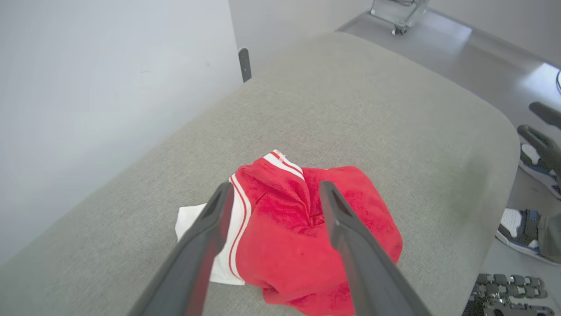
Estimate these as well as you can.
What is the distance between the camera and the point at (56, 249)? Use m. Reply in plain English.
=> From the lens, the point at (56, 249) is about 0.278 m away.
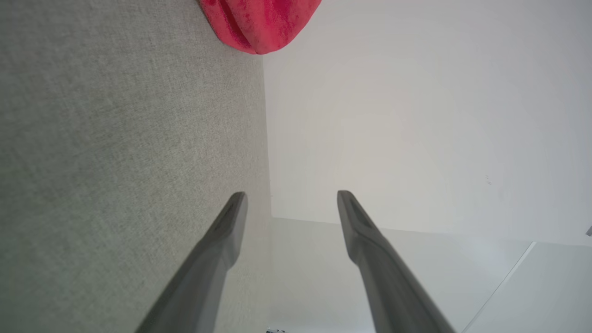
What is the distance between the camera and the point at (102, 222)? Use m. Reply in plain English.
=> From the lens, the point at (102, 222) is about 0.124 m away.
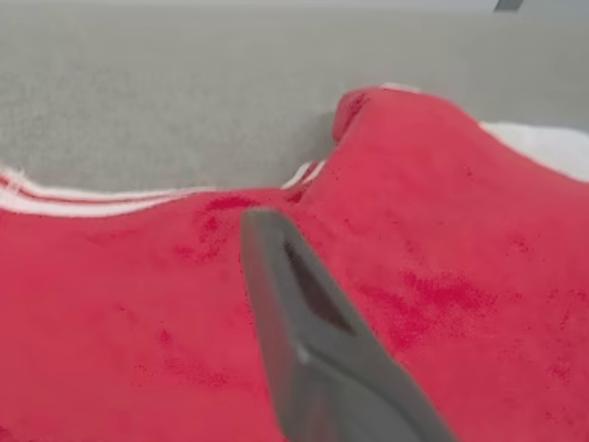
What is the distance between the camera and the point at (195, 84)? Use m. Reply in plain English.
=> From the lens, the point at (195, 84) is about 0.387 m away.
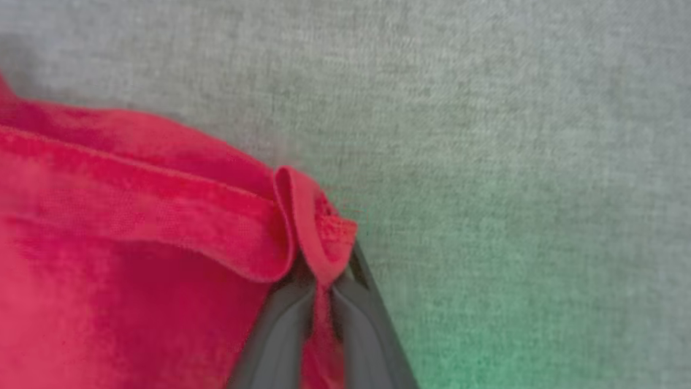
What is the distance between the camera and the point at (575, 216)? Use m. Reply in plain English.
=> From the lens, the point at (575, 216) is about 0.098 m away.
